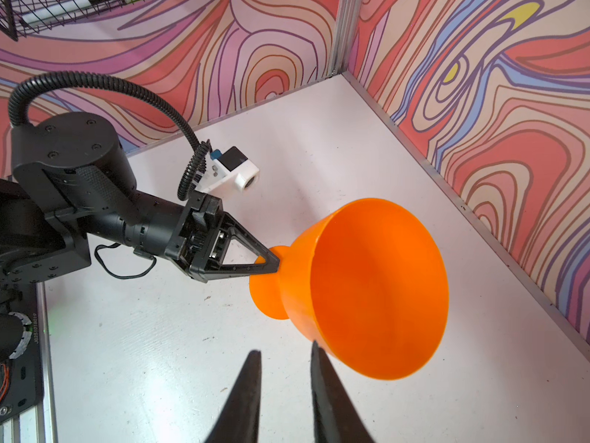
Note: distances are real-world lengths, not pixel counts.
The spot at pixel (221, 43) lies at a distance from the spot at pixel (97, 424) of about 24 inches.
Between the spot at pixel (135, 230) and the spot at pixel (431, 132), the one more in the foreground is the spot at pixel (135, 230).
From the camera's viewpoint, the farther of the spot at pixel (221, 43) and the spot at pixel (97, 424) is the spot at pixel (221, 43).
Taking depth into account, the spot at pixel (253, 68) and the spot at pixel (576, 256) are 26 inches apart.
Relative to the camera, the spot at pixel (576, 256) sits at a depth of 15 inches.
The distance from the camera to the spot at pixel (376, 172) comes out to 20 inches.
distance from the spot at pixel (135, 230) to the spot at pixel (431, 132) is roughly 21 inches
